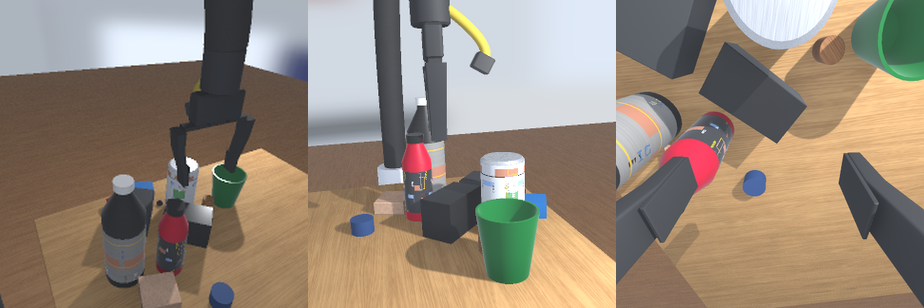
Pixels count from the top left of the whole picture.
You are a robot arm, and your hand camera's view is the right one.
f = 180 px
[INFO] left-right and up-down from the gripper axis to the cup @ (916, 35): 0.147 metres right, 0.075 metres up.
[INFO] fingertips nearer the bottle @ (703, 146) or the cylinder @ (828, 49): The bottle.
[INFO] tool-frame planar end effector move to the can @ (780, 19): 0.008 metres right, 0.076 metres up.
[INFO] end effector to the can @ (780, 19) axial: 0.037 metres.
